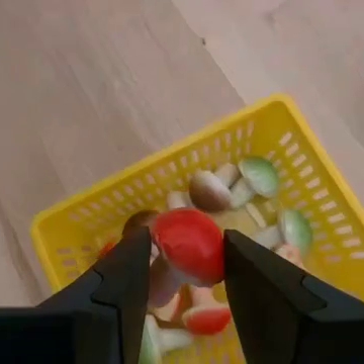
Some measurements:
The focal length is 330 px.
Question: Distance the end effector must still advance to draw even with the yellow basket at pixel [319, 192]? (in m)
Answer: Roughly 0.065 metres ahead of the tips.

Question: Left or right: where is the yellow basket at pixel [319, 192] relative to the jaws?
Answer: I'm going with right.

